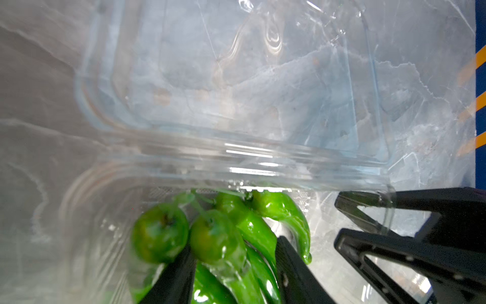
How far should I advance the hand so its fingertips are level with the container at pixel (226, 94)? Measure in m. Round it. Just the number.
0.06
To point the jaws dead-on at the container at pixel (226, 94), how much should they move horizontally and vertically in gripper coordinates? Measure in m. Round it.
0.01 left; 0.07 up
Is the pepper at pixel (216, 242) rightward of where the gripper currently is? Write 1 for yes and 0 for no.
0
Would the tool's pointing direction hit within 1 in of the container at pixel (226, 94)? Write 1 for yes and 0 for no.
0
